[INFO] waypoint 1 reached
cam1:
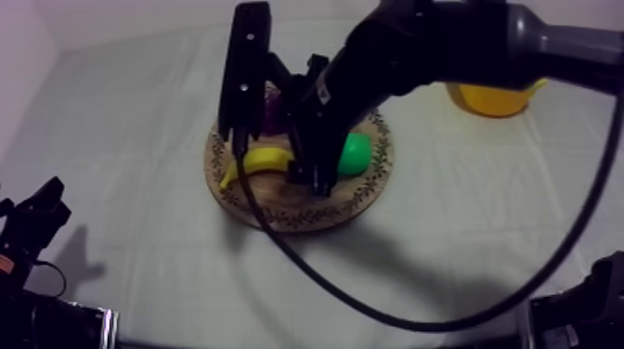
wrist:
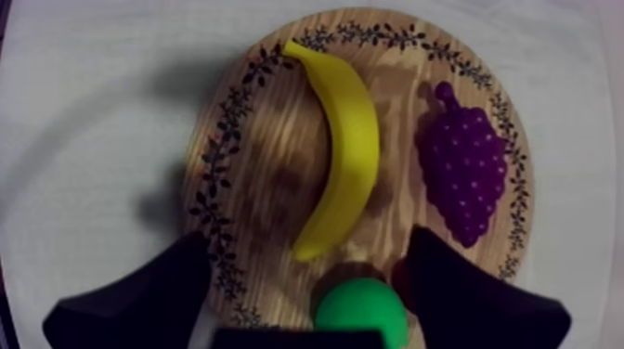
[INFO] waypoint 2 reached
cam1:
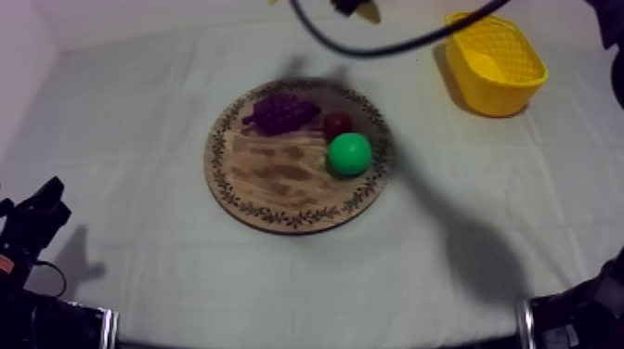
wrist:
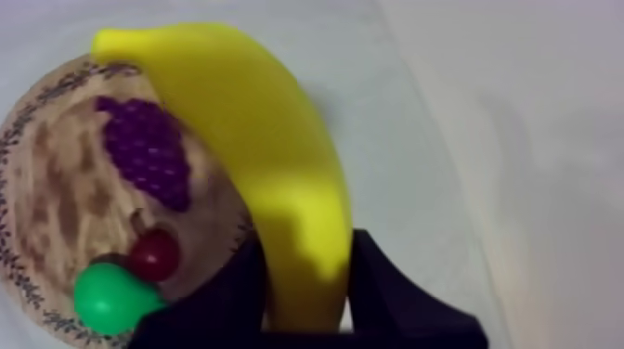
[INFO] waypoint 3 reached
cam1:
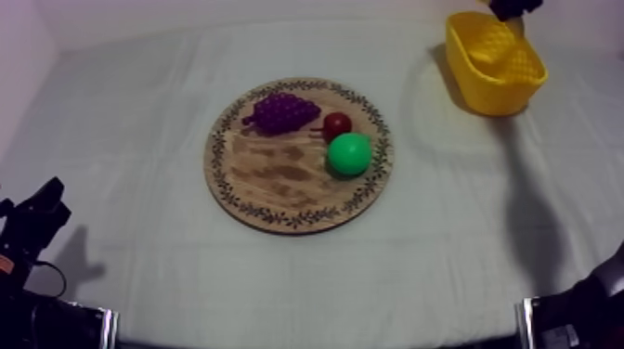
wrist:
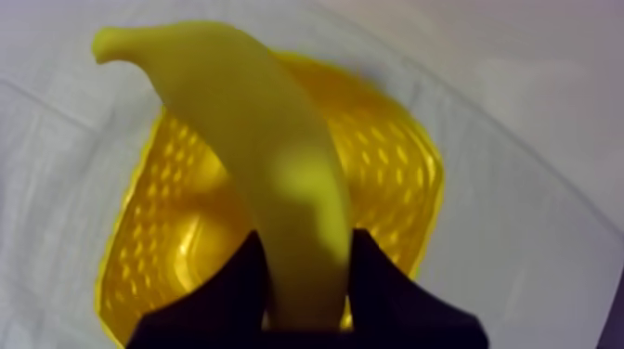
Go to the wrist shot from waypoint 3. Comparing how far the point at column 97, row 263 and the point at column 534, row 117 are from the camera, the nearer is the point at column 97, row 263.
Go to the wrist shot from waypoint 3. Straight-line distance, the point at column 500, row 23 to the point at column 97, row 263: 40 cm.
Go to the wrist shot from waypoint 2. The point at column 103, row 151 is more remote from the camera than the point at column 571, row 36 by 5 cm.
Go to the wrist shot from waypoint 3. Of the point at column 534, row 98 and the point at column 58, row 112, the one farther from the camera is the point at column 534, row 98.
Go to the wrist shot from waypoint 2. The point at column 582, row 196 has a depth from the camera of 31 cm.
